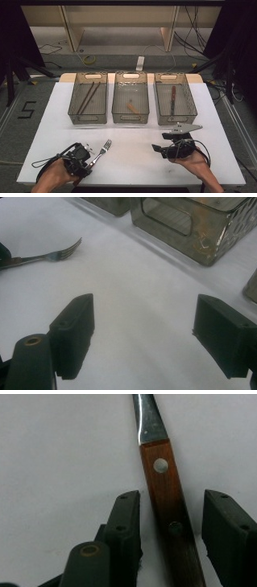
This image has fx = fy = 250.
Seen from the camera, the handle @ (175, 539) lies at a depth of 9.8 cm.
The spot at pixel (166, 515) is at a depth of 9.7 cm.
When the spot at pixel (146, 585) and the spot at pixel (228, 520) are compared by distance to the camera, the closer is the spot at pixel (228, 520).
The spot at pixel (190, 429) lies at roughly 10.8 cm from the camera.
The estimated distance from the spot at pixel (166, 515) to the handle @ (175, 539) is 1.0 cm.
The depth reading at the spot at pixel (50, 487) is 11.2 cm.
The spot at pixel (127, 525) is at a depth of 7.2 cm.
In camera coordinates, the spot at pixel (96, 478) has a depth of 11.1 cm.
